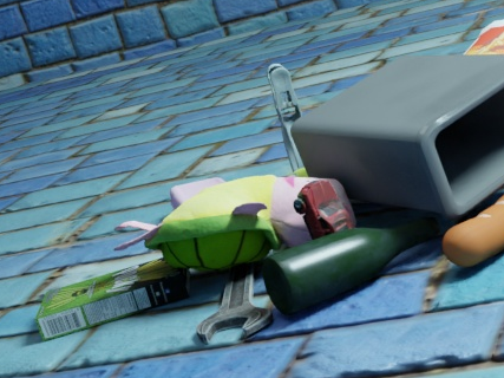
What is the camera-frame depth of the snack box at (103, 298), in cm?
110.0
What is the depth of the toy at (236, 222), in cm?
108.1
